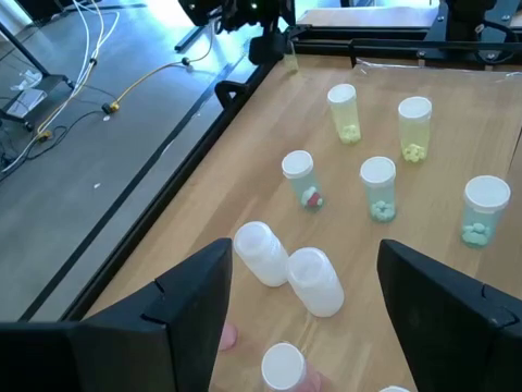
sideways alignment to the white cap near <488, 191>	right by 5.2 in
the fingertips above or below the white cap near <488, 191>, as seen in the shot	below
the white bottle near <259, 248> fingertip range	6.3 in
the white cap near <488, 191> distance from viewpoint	9.2 in
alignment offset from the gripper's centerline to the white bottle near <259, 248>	left by 0.8 in, then down by 2.8 in
